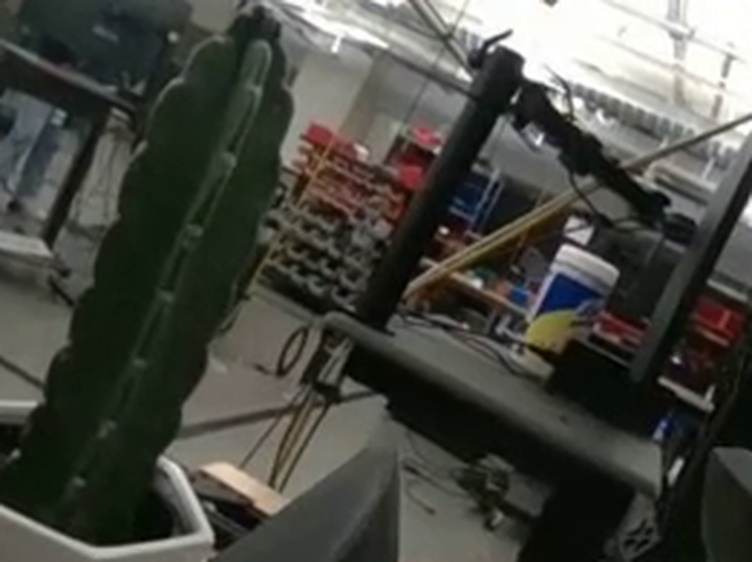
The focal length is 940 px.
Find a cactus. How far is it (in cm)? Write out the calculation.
Position in the image: (180, 243)
Opposite edges: (100, 247), (231, 302)
Apparent size = sqrt((231 - 100)^2 + (302 - 247)^2) = 142 px
Physical size: about 5.9 cm
Depth = focal length * physical size / apparent size = 940 * 5.9 / 142 = 39.1 cm
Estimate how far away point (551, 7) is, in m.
4.272
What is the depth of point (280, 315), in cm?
376.1
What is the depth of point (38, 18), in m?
3.362
